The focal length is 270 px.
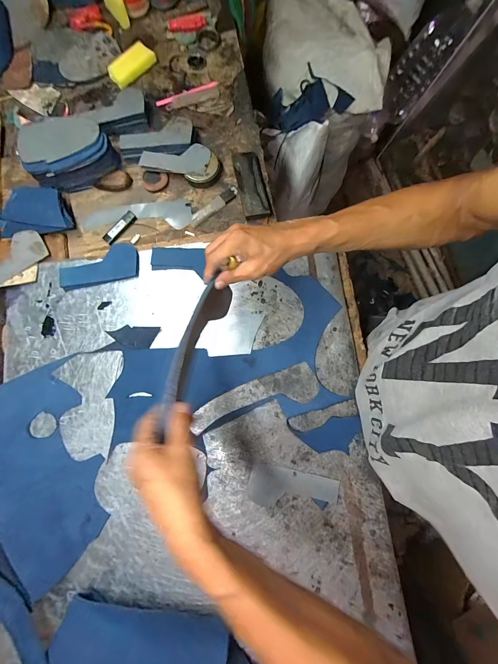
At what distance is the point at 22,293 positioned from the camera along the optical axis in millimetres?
518

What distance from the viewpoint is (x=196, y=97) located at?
0.63 m

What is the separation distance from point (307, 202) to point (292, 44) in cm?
43.0

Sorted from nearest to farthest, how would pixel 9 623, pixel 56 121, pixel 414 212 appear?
pixel 414 212
pixel 9 623
pixel 56 121

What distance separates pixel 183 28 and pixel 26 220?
59.6cm

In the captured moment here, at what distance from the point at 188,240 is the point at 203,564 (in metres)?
0.48

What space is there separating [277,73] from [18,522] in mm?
1262

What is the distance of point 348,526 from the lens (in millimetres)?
439

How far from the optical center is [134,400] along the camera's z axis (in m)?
0.48

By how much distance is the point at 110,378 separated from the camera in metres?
0.49

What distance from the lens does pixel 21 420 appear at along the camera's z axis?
18.53 inches

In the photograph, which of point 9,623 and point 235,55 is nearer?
point 9,623

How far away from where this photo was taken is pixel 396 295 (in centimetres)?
140.2

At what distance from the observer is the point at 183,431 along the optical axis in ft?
0.96

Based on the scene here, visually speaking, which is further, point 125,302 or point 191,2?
point 191,2

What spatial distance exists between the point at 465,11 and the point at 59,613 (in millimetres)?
2089

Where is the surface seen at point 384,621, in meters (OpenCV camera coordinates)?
(0.207, 0.441, 0.418)

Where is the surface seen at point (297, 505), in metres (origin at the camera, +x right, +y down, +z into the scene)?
(0.078, 0.282, 0.447)

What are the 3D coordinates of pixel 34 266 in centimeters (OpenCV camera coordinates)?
(-40.9, -12.5, 52.3)

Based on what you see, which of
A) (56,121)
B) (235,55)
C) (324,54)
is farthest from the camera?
(324,54)

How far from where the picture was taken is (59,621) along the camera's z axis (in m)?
0.41

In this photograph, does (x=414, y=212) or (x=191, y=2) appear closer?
(x=414, y=212)

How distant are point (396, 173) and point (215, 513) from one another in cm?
183.1
